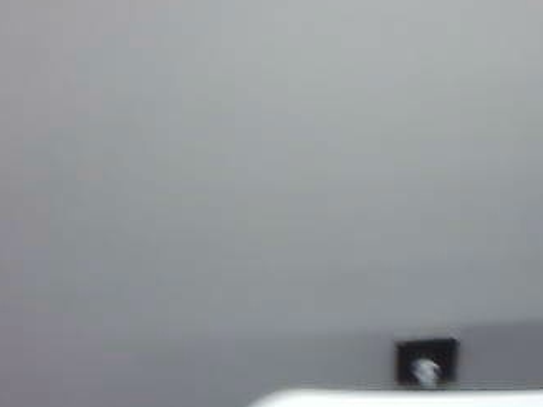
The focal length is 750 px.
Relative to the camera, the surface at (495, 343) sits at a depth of 101 cm.
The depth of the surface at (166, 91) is 80 cm.
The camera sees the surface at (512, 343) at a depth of 101 cm.
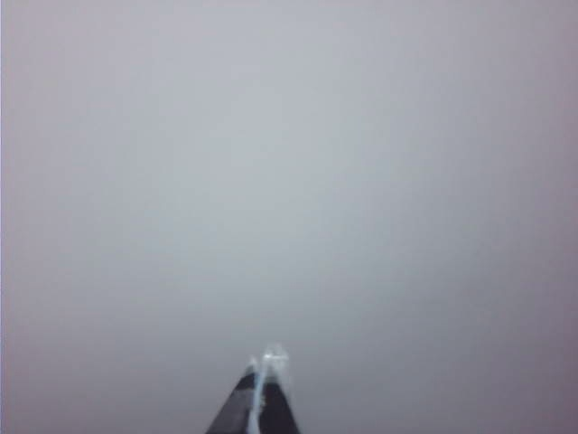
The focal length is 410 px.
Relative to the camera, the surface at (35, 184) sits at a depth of 35 cm.
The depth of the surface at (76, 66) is 35 cm.
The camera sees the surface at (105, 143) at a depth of 35 cm.
